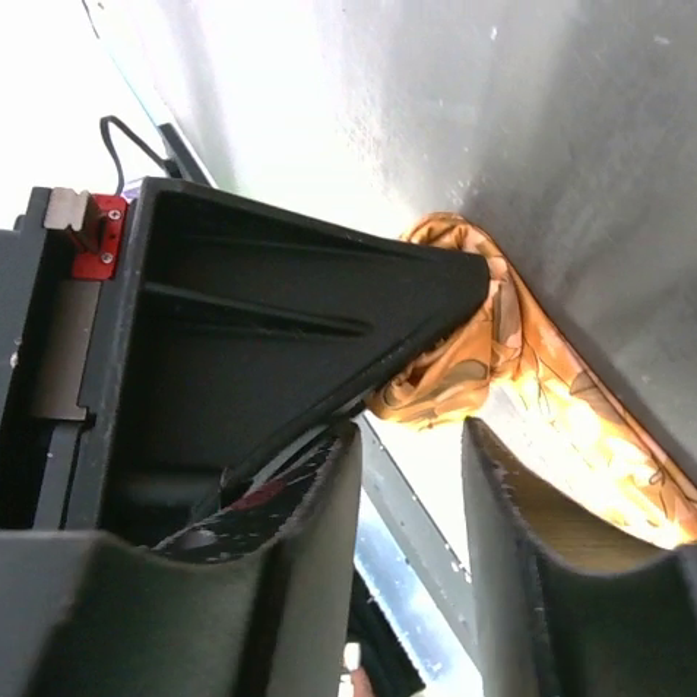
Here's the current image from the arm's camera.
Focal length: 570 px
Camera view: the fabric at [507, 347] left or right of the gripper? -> Right.
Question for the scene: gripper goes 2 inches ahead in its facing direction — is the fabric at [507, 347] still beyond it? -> No.
